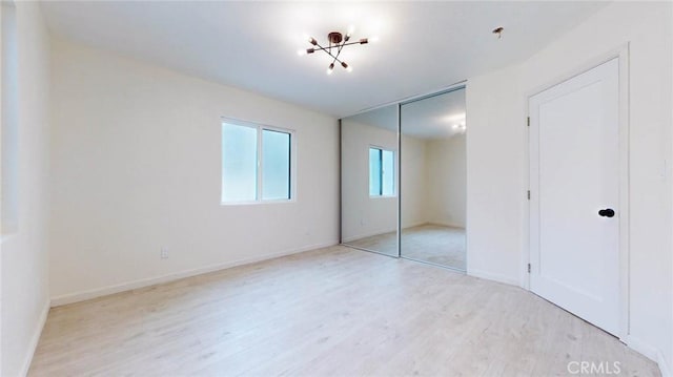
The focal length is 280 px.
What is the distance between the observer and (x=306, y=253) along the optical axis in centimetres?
470

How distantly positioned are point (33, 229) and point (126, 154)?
124cm

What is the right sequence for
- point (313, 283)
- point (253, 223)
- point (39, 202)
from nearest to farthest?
point (39, 202), point (313, 283), point (253, 223)

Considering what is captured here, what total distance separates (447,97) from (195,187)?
148 inches

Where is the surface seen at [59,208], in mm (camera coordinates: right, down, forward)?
(-2655, 191, 2648)

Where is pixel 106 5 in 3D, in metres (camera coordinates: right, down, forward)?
(-1.78, -1.41, 2.14)

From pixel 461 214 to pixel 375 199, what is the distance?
2241mm

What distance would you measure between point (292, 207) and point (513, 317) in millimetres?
3332

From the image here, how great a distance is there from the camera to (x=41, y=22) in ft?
7.36

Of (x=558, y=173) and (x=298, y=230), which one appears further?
(x=298, y=230)

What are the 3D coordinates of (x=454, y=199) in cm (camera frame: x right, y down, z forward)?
(281, 25, 657)

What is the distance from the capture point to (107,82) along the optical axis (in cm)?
290

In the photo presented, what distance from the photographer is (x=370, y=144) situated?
5891mm

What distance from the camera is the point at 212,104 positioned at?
3703mm

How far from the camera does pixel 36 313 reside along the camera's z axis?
2043 mm

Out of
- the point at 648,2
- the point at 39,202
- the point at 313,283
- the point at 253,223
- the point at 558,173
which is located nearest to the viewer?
the point at 648,2

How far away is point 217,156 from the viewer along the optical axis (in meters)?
3.74

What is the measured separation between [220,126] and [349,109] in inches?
88.4

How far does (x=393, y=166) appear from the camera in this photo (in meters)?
6.04

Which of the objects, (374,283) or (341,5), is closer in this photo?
(341,5)

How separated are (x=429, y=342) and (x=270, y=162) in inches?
134

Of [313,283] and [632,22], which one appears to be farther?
[313,283]

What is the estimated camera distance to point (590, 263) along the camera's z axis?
91.3 inches
